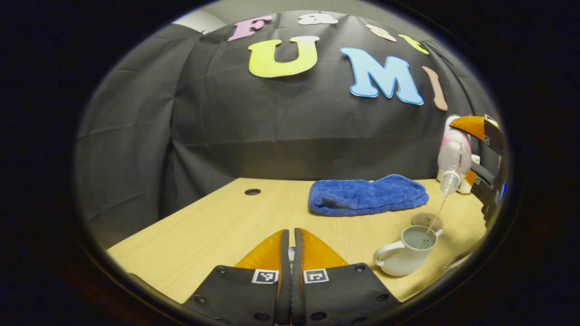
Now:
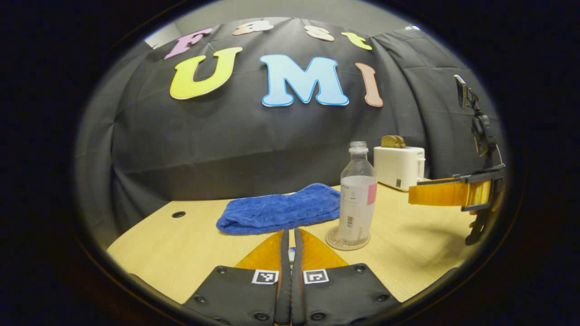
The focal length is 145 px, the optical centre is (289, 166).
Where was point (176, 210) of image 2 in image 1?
[248, 187]
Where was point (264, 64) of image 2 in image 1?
[345, 55]
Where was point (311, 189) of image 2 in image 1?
[390, 179]
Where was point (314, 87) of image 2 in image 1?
[394, 84]
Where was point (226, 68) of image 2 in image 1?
[310, 53]
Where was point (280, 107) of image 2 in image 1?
[366, 98]
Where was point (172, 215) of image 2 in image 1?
[244, 192]
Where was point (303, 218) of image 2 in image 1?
[392, 204]
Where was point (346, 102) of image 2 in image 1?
[421, 102]
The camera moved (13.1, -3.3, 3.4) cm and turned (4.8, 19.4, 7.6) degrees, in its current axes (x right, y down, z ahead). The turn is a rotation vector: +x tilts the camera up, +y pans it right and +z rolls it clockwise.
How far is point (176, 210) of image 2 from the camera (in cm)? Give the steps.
In image 1: (248, 187)
Lens distortion: too large to triangulate
Depth by eye ≈ 42.5 cm
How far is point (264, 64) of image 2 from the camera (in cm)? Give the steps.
In image 1: (345, 55)
Lens distortion: too large to triangulate
Depth by eye ≈ 49.2 cm
